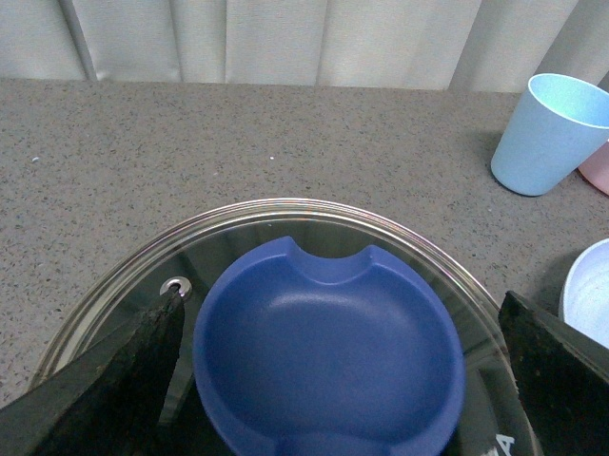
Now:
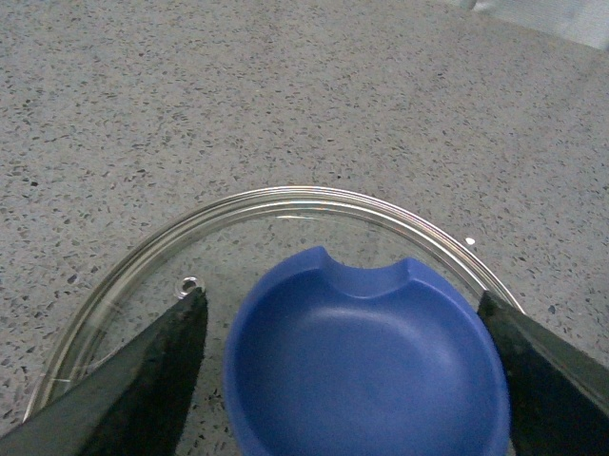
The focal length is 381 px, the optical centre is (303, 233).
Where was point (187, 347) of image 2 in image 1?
on the gripper
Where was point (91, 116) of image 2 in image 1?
out of view
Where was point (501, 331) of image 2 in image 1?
on the gripper
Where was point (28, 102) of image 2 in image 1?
out of view
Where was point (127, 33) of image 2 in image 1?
out of view
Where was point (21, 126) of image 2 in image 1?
out of view
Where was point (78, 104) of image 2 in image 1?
out of view
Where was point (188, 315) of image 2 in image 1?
on the gripper
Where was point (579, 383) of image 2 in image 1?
on the gripper
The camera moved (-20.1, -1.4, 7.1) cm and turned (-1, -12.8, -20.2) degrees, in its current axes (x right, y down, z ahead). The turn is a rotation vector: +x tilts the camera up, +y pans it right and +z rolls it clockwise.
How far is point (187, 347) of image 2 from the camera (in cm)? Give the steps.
Same point in image 1: it moves with the camera, so can't triangulate
Estimated depth ≈ 9.4 cm
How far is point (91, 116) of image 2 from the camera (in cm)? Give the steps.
Same point in image 1: out of view, so can't triangulate
Estimated depth ≈ 17.4 cm
